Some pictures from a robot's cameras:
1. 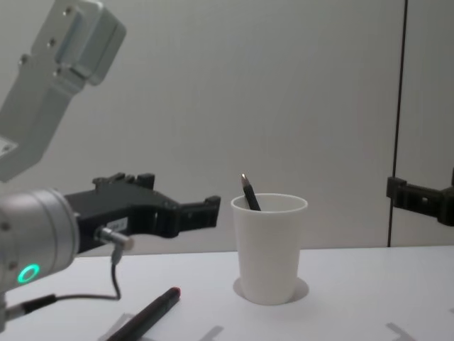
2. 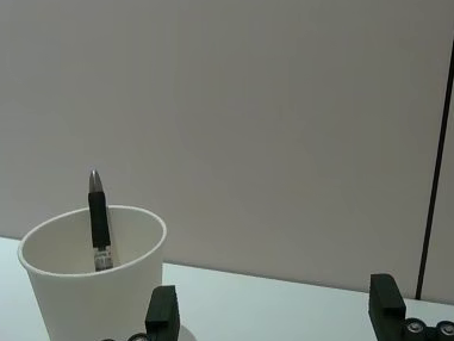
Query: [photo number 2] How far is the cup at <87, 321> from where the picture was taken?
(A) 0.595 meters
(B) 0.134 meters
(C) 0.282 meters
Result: (C)
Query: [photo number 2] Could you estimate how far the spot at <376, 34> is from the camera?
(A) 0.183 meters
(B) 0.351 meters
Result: (B)
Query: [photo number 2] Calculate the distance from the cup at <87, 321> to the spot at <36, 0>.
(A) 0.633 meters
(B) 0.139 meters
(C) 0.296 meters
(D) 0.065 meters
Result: (C)
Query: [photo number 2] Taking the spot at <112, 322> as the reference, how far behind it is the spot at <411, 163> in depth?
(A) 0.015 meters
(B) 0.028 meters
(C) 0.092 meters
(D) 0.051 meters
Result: (C)
